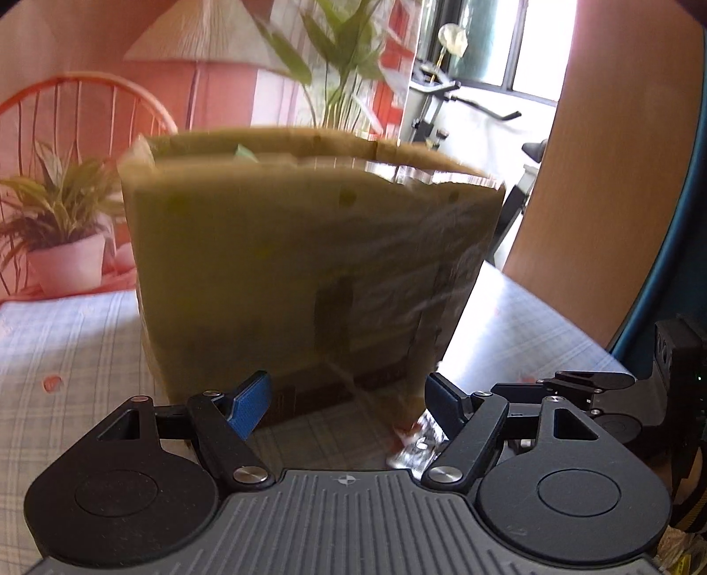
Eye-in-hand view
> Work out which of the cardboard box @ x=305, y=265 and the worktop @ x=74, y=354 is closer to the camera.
The cardboard box.
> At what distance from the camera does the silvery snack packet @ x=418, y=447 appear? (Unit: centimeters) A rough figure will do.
28 centimeters.
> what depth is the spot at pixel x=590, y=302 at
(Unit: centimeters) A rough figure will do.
51 centimeters.
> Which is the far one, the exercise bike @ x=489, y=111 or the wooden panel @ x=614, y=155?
The exercise bike.
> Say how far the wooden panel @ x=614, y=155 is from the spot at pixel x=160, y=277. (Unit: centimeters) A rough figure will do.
70 centimeters.
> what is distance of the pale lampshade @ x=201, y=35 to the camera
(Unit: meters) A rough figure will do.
0.34 meters.
